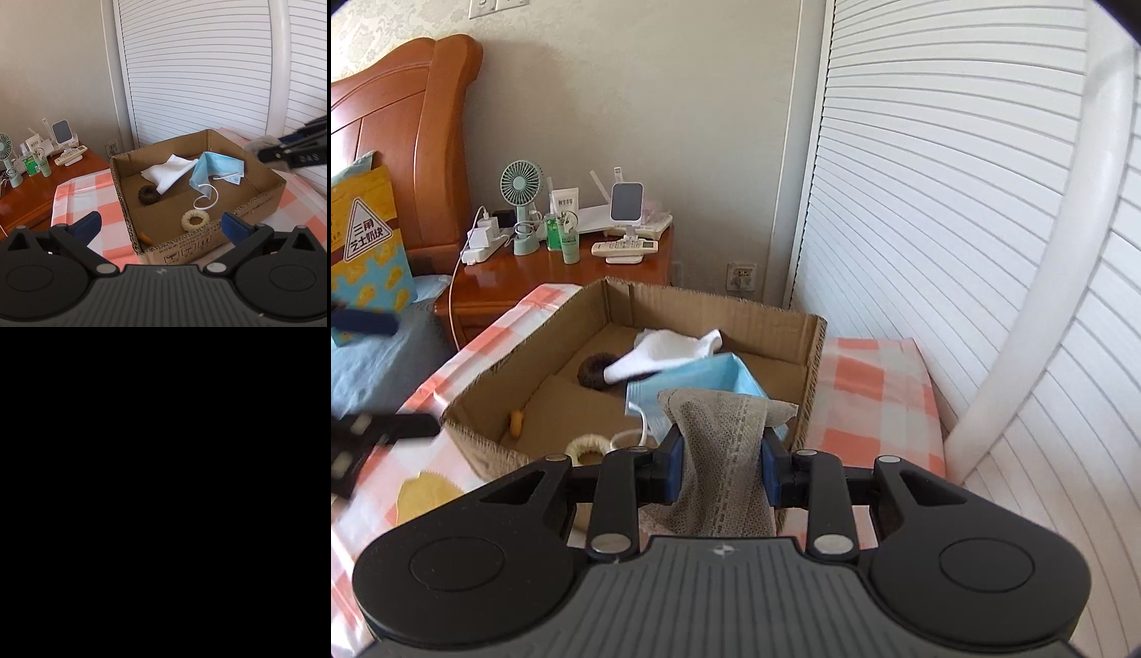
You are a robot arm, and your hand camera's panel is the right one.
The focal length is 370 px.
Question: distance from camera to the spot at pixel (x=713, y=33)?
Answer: 66.8 cm.

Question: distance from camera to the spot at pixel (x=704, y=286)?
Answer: 110.8 cm.

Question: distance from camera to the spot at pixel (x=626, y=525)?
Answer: 6.2 cm.

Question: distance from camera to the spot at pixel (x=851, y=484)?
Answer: 8.7 cm.

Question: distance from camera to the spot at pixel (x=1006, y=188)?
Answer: 27.6 cm.

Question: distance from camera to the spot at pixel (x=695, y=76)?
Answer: 73.7 cm.

